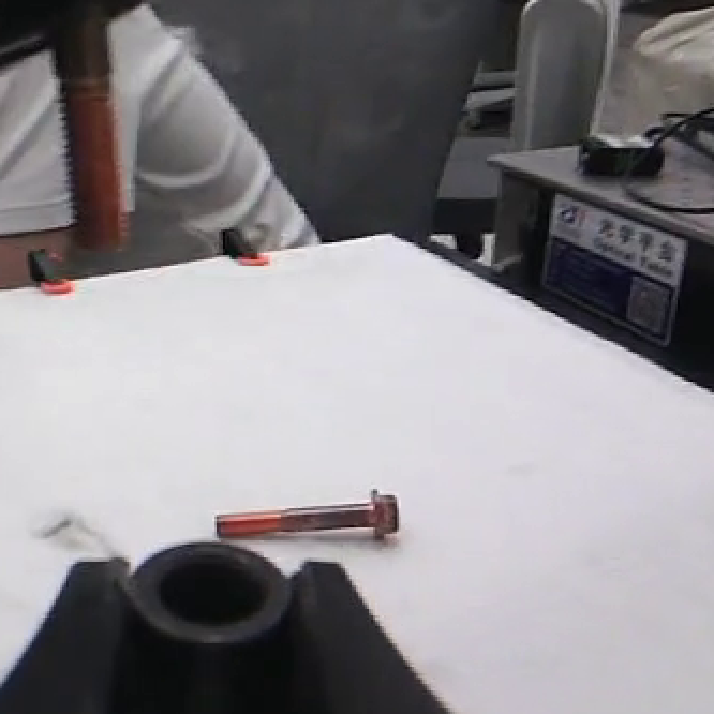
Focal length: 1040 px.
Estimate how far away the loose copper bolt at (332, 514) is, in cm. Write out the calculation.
Real size: about 7.2 cm
Endpoints: (217, 514), (397, 514)
Apparent size = 397 - 217 = 180 px
Distance from the camera = focal length * real size / apparent size = 1040 * 7.2 / 180 = 41.6 cm
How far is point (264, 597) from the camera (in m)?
0.11
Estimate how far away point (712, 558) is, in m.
0.41
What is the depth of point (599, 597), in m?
0.39
